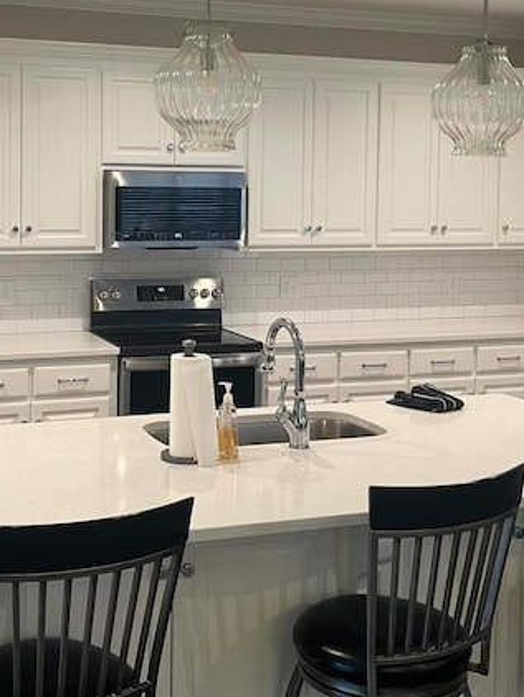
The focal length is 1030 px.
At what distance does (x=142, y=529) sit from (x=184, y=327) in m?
3.28

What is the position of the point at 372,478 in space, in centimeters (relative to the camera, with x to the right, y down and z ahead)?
(29, 34, 284)

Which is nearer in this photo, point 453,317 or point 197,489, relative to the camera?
point 197,489

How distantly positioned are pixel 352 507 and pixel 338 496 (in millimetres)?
78

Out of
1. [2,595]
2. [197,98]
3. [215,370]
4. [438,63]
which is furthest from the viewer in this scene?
[438,63]

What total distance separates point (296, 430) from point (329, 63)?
2951mm

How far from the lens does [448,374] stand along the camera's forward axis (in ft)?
18.7

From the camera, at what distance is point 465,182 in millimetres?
5897

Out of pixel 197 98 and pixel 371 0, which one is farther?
pixel 371 0

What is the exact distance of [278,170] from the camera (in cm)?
546

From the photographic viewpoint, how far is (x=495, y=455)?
10.2ft

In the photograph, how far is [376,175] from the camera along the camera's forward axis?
18.6 ft

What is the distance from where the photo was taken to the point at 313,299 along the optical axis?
5948 mm

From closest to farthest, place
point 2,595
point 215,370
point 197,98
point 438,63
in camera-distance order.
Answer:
1. point 2,595
2. point 197,98
3. point 215,370
4. point 438,63

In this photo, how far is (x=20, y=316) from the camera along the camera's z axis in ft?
17.4

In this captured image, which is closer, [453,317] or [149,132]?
[149,132]

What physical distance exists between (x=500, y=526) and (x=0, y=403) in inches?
114

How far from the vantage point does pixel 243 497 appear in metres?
2.63

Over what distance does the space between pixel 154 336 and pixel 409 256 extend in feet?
5.97

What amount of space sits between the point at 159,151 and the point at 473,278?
7.35 feet

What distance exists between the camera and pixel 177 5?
534cm

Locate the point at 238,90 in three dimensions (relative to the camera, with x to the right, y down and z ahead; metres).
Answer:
(-0.07, -0.75, 2.92)

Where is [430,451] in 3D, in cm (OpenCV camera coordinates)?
(49, 30, 312)
